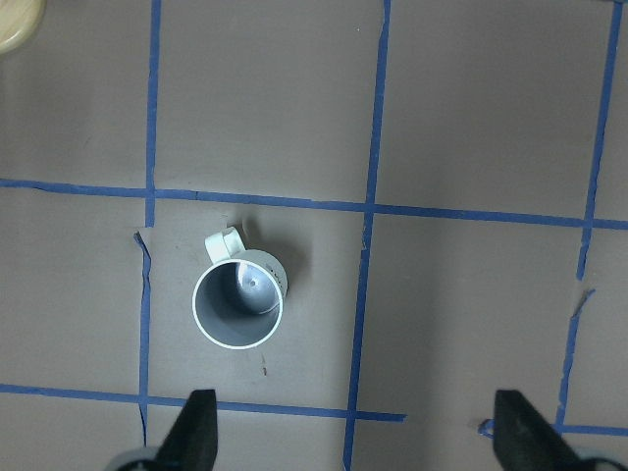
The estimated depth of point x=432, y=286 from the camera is 50.5 centimetres.
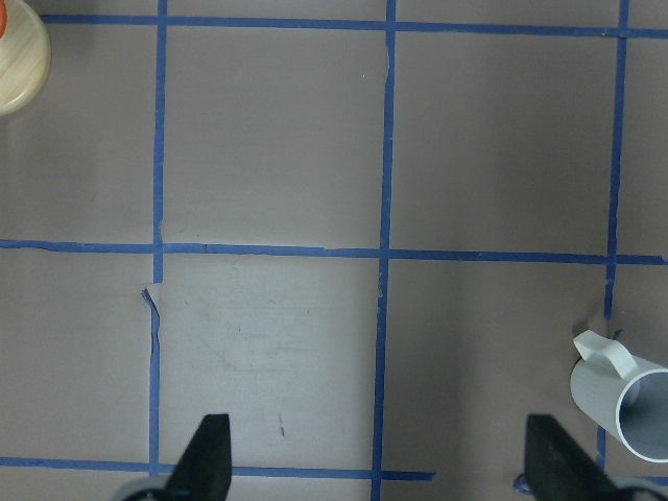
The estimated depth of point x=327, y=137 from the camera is 50.7 centimetres.
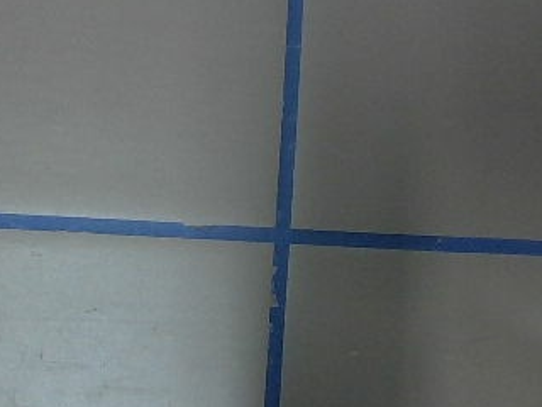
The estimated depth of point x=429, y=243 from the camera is 51.4 centimetres.
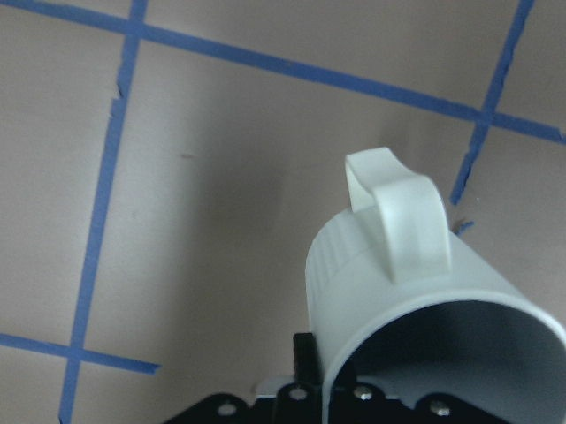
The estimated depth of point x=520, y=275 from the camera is 30.4 centimetres.
